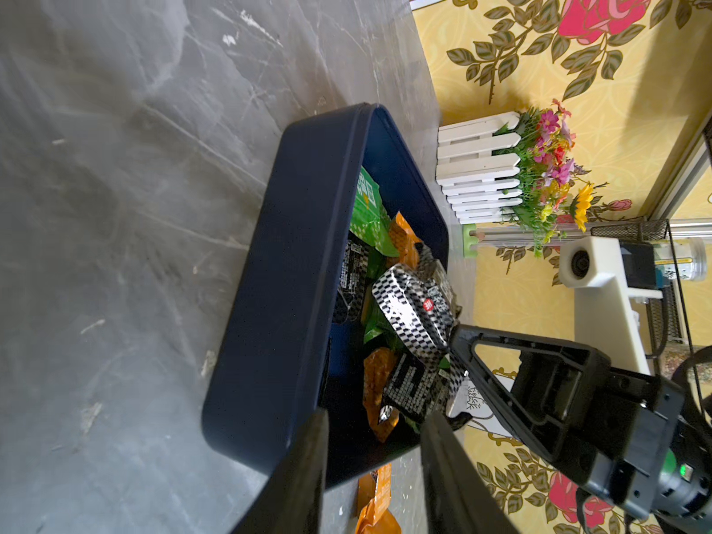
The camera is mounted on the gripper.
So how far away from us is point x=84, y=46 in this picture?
Approximately 4.1 in.
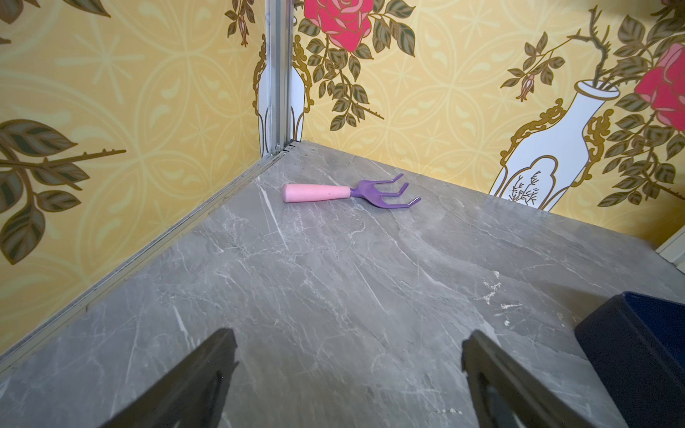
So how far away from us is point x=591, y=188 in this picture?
Approximately 18.0 in.
